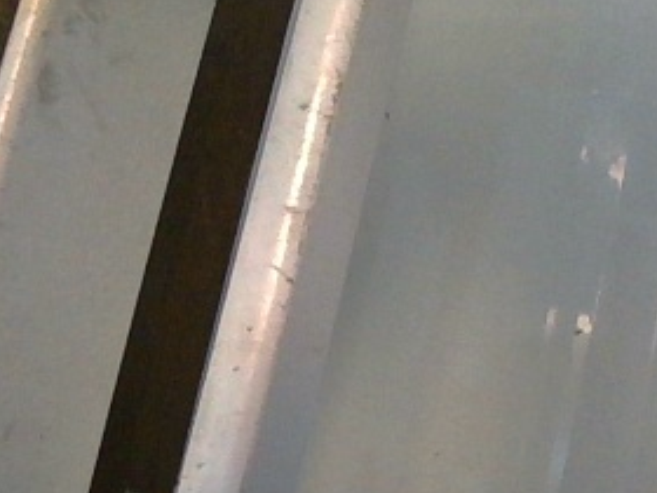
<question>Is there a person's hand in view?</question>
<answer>No, there isn't one in view.</answer>
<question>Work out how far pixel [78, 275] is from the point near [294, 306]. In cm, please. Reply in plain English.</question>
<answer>The distance is about 2.9 cm.</answer>
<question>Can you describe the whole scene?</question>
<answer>This is a close view of smooth, pale grey surfaces with rounded, shiny edges. A dark brown, almost black band runs diagonally between them on the left side. It isn't clear what larger object they belong to.</answer>
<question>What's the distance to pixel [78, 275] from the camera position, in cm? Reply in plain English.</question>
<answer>I'd say 10.4 cm.</answer>
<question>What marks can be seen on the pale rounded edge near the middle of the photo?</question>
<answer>It has small dark specks and a few short scratch-like marks.</answer>
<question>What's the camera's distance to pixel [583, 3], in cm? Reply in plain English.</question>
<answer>About 27.8 cm from the camera.</answer>
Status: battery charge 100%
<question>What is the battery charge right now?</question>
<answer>100%</answer>
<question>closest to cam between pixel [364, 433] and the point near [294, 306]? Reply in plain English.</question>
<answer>The point near [294, 306] is closer.</answer>
